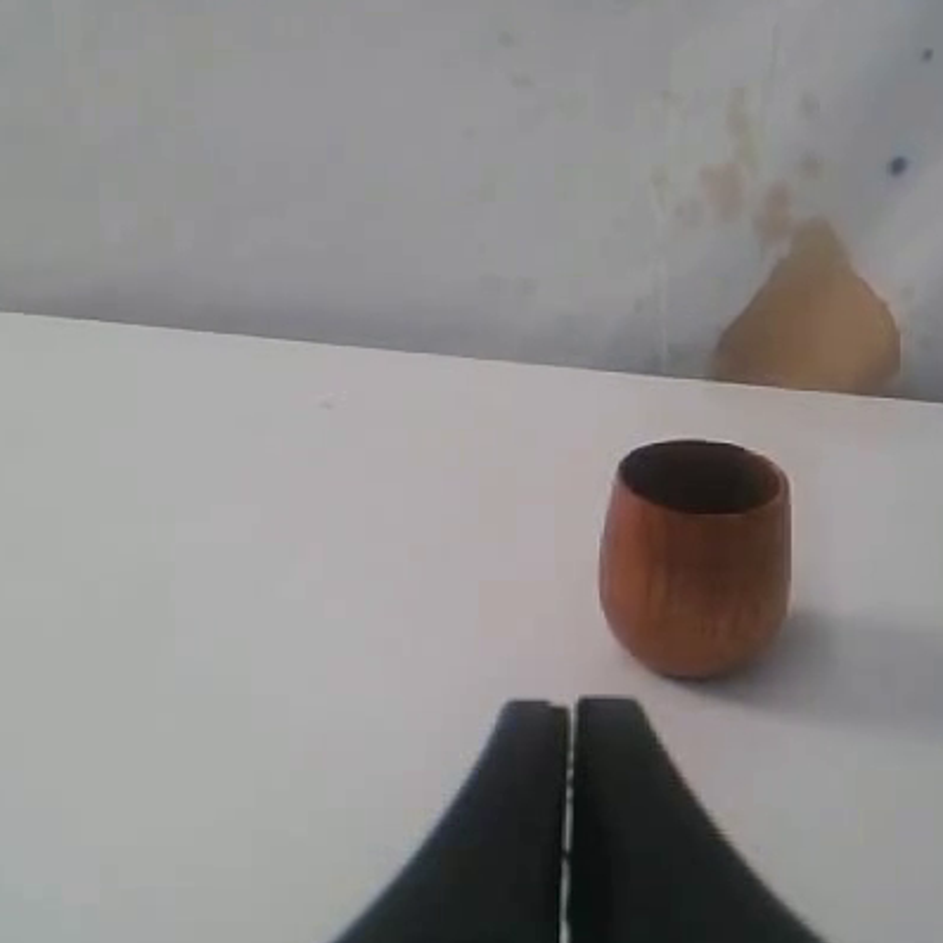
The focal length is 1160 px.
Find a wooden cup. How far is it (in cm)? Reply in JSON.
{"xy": [695, 557], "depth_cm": 42.4}
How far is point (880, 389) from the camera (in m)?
0.763
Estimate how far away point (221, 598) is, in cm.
50.2
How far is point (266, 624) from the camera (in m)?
0.487
